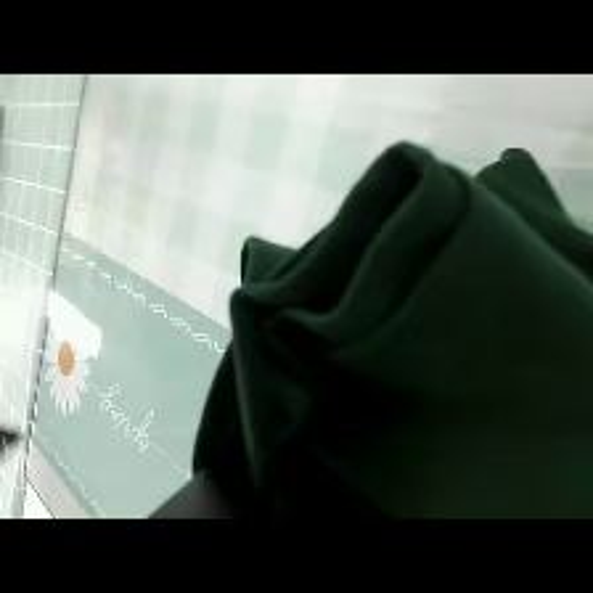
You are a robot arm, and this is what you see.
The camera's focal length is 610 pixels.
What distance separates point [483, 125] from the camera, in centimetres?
About 30.1 centimetres.
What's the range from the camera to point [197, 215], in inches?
Approximately 19.2 inches.
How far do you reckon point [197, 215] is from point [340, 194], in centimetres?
I get 15.4 centimetres.
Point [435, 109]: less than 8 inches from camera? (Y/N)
N
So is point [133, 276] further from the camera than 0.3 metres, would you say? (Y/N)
Y
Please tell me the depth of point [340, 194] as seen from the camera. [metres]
Approximately 0.372 metres.
